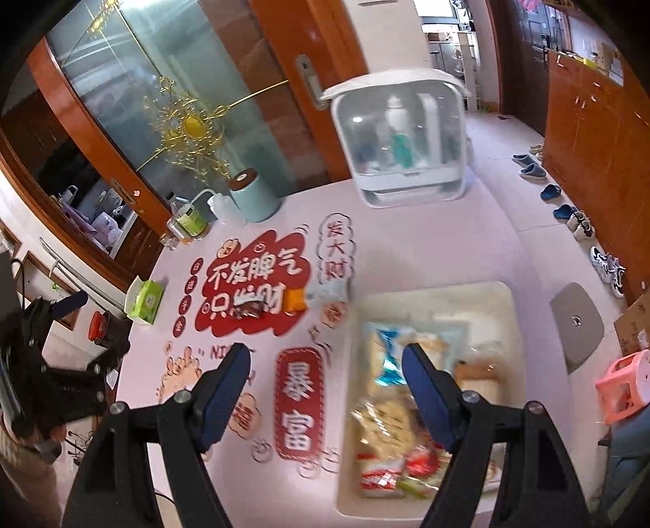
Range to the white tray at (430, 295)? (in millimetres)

Depth: 332 millimetres.

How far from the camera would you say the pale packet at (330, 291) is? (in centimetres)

46.7 centimetres.

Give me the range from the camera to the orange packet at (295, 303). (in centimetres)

Estimated at 49.2 centimetres.

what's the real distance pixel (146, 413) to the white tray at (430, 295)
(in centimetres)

They're about 34.6 centimetres apart.

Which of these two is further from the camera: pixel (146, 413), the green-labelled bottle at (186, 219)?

My answer is the green-labelled bottle at (186, 219).

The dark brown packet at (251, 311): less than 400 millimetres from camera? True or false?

False.

